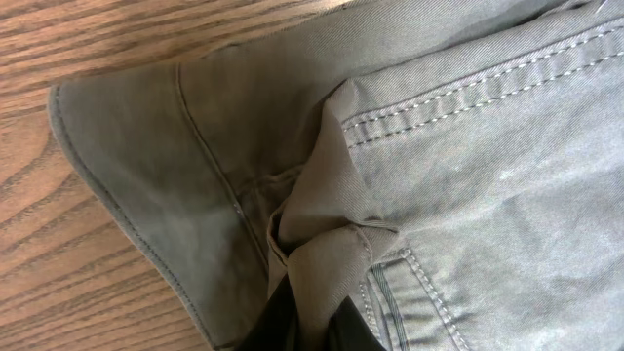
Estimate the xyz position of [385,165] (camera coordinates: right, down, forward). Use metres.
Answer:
(0.024, -0.004, 0.104)

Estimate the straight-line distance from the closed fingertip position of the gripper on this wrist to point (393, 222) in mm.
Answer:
38

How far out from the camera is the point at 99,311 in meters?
0.14

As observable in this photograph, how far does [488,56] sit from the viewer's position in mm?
100

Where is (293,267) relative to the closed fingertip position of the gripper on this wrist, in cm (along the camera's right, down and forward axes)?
(-0.4, -1.0, -1.3)

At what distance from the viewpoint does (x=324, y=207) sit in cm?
10.0

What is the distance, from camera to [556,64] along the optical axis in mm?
101

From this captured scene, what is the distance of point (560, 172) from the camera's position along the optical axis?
114 millimetres

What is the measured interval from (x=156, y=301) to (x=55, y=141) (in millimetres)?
75

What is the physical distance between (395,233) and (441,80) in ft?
0.17

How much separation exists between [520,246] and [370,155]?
7.3cm

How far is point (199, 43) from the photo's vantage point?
102 millimetres

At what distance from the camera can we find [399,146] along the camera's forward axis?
0.10 meters

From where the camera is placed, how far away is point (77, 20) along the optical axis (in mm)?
99

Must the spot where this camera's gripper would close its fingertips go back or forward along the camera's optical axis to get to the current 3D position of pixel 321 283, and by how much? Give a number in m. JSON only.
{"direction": "back", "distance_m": 0.018}

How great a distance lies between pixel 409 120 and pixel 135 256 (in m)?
0.12

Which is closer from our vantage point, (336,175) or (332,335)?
(332,335)

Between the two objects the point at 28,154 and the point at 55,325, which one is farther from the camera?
the point at 55,325

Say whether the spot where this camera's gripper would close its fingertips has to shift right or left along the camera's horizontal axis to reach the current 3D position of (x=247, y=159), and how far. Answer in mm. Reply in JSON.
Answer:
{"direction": "left", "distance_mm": 21}

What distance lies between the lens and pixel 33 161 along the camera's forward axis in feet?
0.37

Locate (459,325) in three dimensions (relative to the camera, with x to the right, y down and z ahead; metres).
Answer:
(0.060, 0.061, 0.129)

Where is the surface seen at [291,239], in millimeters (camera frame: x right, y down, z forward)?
(-7, 20, 101)

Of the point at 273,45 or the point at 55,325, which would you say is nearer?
the point at 273,45

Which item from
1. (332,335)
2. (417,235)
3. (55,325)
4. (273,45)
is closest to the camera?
(332,335)

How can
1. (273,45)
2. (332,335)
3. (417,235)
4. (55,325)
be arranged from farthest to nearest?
(55,325)
(417,235)
(273,45)
(332,335)

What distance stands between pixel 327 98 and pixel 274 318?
0.213 ft

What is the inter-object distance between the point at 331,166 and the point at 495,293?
0.09m
